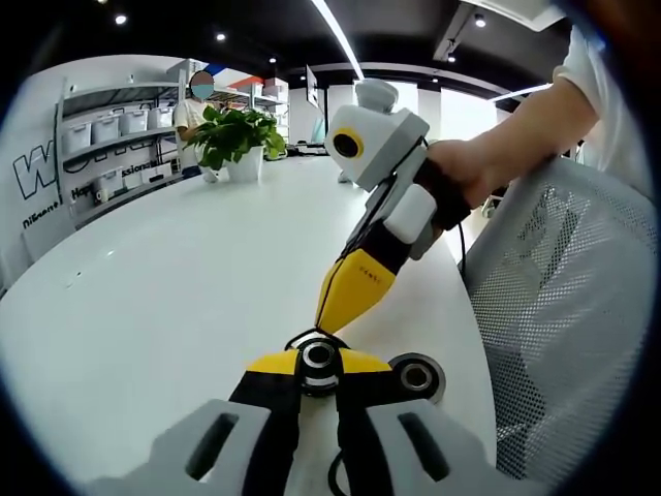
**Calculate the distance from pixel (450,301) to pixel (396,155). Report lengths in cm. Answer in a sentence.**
The distance is about 14.7 centimeters.

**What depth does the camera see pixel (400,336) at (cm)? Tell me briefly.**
About 15.7 centimeters from the camera.

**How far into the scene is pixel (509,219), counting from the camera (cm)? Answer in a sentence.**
It's about 18.9 centimeters away.

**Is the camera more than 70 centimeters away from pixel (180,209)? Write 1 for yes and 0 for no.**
0

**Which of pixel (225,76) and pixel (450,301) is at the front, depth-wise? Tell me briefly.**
Going with pixel (450,301).

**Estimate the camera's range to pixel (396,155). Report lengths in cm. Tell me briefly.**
Around 14.8 centimeters.

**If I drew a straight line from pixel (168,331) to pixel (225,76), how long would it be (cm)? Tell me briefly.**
Just about 447.5 centimeters.

